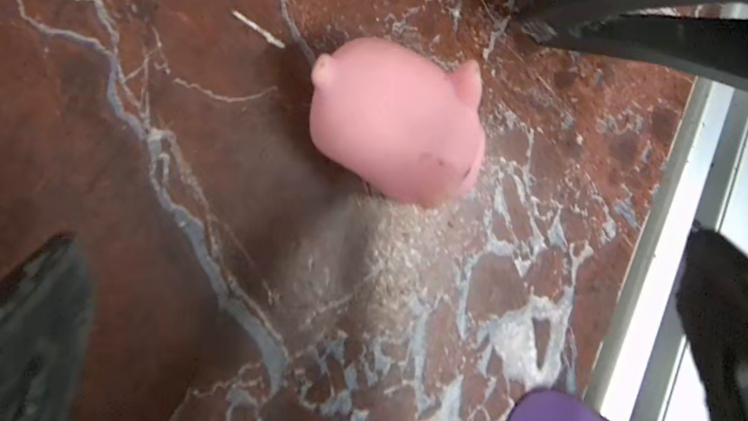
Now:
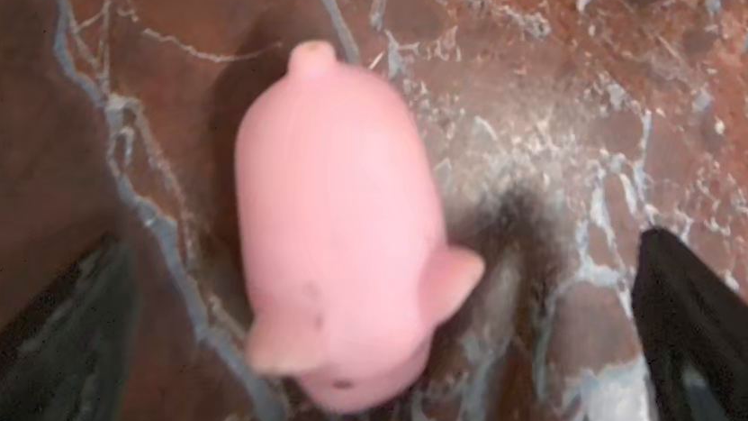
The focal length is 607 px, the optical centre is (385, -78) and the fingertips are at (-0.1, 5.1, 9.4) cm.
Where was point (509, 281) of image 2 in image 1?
[439, 255]
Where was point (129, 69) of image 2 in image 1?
[164, 109]
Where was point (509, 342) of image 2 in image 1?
[440, 298]
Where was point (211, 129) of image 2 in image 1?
[227, 153]
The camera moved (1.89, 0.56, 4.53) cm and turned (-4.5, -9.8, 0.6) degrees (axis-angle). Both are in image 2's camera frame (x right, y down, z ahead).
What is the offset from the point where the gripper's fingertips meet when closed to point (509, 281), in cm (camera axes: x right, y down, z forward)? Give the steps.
In image 1: (439, 255)
Lens distortion: small
Without the rotation = (439, 255) rotated by (4.5, 9.8, -0.6) degrees = (545, 203)
Disparity in y = 203 - 281 = -78 px
Pixels from centre = 203 - (-78) = 281 px
Depth = (focal length × move down - pixels from centre × move ahead) / disparity = (607 × 0.56 - 281 × 4.53) / (-78) = (339.92 - 1272.93) / (-78) = -933.01 / (-78) = 12.0 cm
Right of the camera ≈ 2.4 cm
Down from the camera ≈ 6.7 cm
Offset = (right, down, depth) - fingertips = (2.4, 6.7, 12.0) - (-0.1, 5.1, 9.4) = (2.5, 1.6, 2.6) cm
Between the fingers? no
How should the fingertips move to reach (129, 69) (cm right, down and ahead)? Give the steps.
In image 1: (164, 109)
Lens distortion: small
Without the rotation = (164, 109) rotated by (4.5, 9.8, -0.6) degrees = (281, 52)
Disparity in x = 281 - 129 = 152 px
Pixels from centre = 281 - 385 = -104 px
Depth = (focal length × move right - pixels from centre × move ahead) / disparity = (607 × 1.89 - (-104) × 4.53) / 152 = (1147.23 - (-471.12)) / 152 = 1618.35 / 152 = 10.6 cm
Right of the camera ≈ -4.5 cm
Down from the camera ≈ 2.4 cm
Offset = (right, down, depth) - fingertips = (-4.5, 2.4, 10.6) - (-0.1, 5.1, 9.4) = (-4.4, -2.7, 1.2) cm
Between the fingers? no
